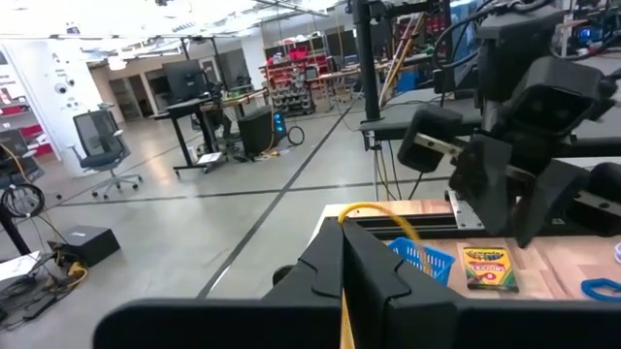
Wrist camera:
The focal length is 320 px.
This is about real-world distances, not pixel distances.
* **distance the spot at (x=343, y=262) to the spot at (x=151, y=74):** 6.6 m
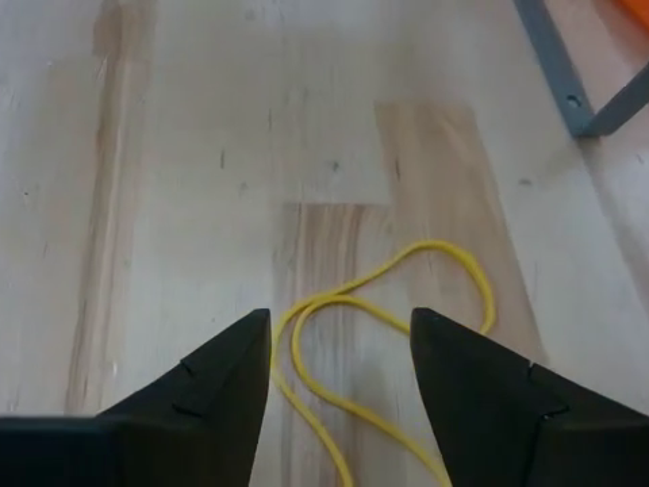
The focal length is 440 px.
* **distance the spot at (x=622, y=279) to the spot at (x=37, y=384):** 0.2 m
